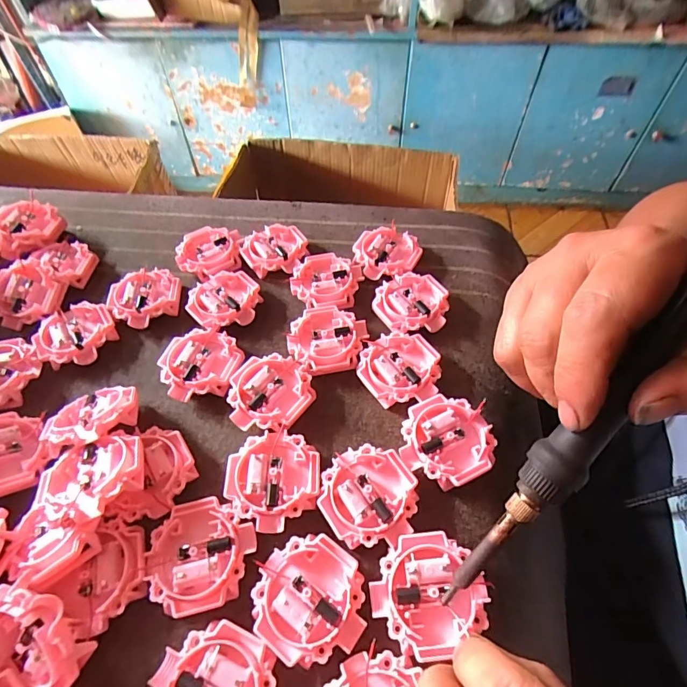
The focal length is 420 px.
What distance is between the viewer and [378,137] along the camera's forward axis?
1.284 m

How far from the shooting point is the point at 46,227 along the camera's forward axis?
1.178ft

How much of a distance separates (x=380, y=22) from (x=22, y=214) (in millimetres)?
1055

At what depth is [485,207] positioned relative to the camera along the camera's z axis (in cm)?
141.7

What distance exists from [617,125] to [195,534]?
1461 millimetres

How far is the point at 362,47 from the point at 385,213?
3.137 feet

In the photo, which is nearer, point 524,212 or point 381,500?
point 381,500

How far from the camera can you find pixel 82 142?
80.8 cm

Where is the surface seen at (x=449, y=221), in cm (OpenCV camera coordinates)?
(9.4, -10.9, 37.6)

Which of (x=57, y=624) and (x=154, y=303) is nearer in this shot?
(x=57, y=624)

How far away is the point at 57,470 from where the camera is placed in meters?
0.232

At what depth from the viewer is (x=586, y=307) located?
0.506 feet

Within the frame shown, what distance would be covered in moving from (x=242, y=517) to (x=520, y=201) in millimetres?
1455

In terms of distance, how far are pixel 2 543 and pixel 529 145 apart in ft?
4.707

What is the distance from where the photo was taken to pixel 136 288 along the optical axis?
324 millimetres

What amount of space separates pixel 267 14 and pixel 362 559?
1.386 meters

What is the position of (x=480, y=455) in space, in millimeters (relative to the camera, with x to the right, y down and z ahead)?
(79, 64, 242)

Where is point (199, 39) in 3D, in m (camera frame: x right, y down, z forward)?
(-0.371, -0.784, 1.087)

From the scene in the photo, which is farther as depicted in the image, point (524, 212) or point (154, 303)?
point (524, 212)

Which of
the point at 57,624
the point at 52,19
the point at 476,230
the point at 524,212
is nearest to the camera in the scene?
the point at 57,624

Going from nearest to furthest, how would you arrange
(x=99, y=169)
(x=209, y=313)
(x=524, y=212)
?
(x=209, y=313) → (x=99, y=169) → (x=524, y=212)

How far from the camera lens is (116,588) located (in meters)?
0.208

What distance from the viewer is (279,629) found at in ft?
0.647
